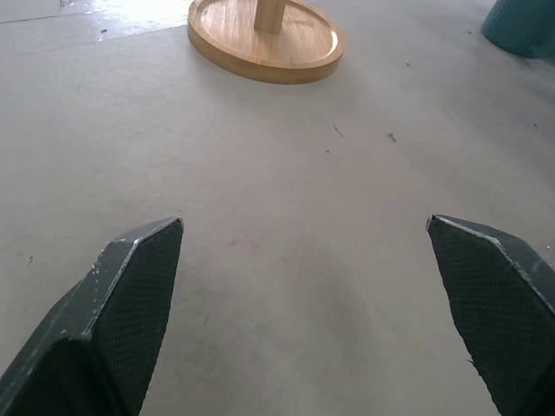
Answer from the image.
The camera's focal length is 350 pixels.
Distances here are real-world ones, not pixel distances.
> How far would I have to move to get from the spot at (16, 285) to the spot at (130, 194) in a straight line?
5.4 centimetres
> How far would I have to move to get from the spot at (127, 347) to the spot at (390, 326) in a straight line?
10.2 centimetres
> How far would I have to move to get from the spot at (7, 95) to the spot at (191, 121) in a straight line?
9.4 centimetres
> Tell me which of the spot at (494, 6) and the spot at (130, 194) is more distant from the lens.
the spot at (494, 6)
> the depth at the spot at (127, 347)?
6.6 centimetres
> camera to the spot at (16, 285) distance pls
12.1 centimetres
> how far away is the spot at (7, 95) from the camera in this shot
18.0 centimetres
